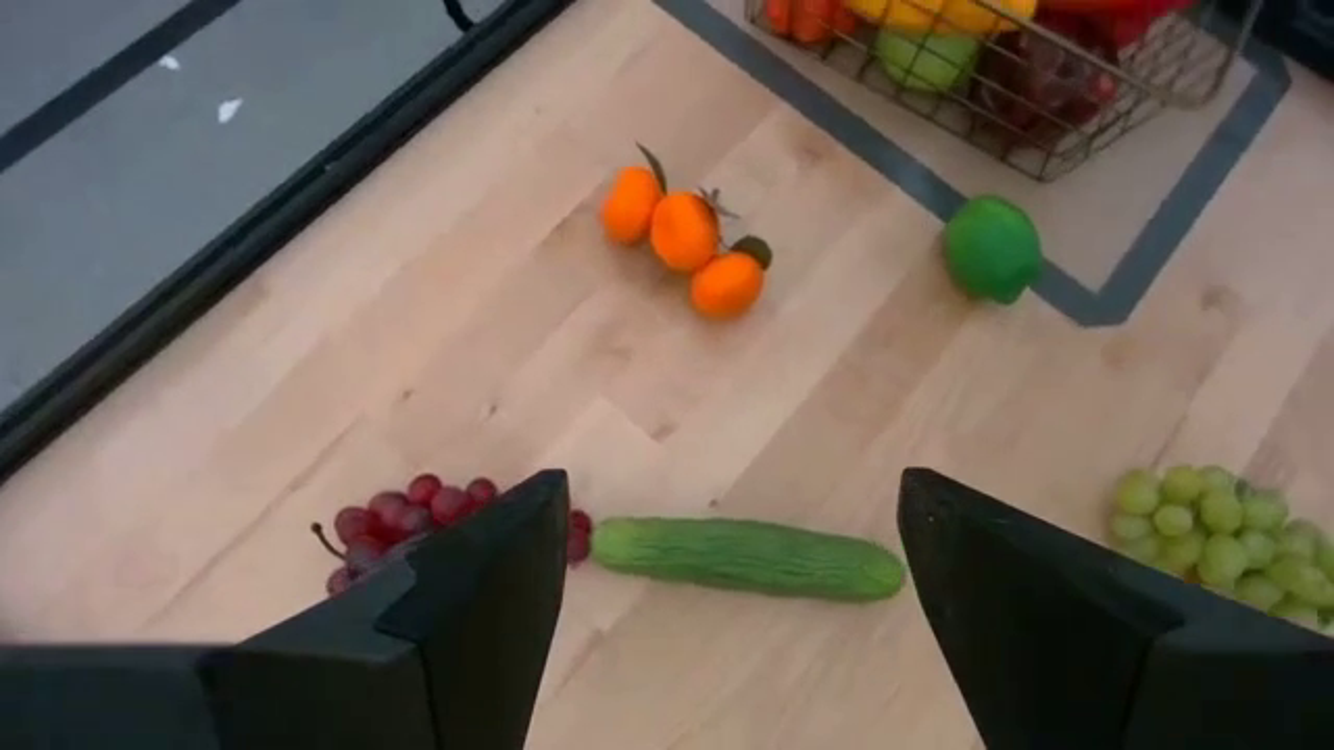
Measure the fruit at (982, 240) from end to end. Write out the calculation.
True size ≈ 6.2 cm
Edge pixels: (955, 213), (1029, 287)
Size in pixels = √((1029 − 955)² + (287 − 213)²) = 105 px
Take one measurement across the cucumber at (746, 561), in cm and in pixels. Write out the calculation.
True size ≈ 3.5 cm
Edge pixels: (743, 589), (752, 520)
Size in pixels = √((752 − 743)² + (589 − 520)²) = 70 px
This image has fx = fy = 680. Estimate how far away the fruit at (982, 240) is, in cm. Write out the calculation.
Depth = focal length × true size ÷ size in pixels = 680 × 6.2 ÷ 105 = 40.2 cm
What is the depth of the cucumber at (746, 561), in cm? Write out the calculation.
Depth = focal length × true size ÷ size in pixels = 680 × 3.5 ÷ 70 = 34.0 cm
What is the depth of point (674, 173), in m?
0.440
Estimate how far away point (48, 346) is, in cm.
120.6
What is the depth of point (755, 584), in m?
0.348
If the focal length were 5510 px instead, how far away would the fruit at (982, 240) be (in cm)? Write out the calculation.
Depth = focal length × true size ÷ size in pixels = 5510 × 6.2 ÷ 105 = 325.4 cm
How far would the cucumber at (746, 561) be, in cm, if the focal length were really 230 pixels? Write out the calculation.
Depth = focal length × true size ÷ size in pixels = 230 × 3.5 ÷ 70 = 11.5 cm
